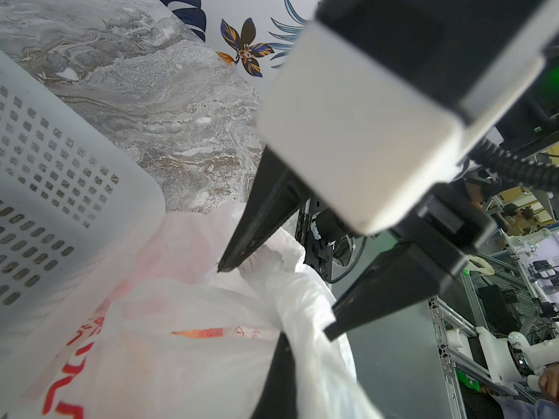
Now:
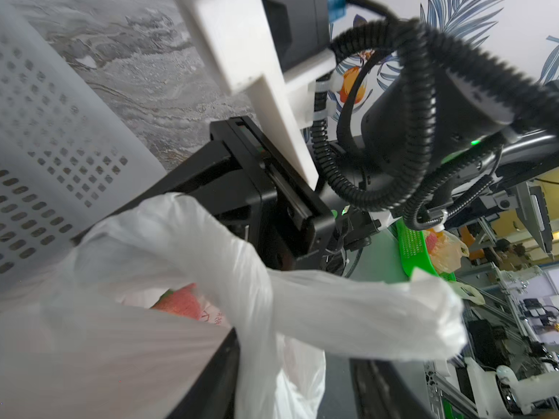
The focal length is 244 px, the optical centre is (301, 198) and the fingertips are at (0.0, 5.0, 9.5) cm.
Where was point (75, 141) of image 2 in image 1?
[65, 165]
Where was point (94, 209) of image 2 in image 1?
[93, 229]
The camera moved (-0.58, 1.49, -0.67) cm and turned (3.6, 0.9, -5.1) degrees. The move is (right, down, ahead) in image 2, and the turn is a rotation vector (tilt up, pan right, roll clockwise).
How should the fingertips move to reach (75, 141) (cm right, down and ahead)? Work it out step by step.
In image 1: (65, 165)
Lens distortion: small, but non-square pixels can throw off triangulation
Estimated depth ≈ 21.7 cm
Right of the camera ≈ -20.1 cm
Down from the camera ≈ -4.8 cm
Offset = (right, down, depth) - fingertips = (-20.1, -4.8, 21.7) - (0.0, 5.0, 9.5) = (-20.1, -9.8, 12.2) cm
Between the fingers? no
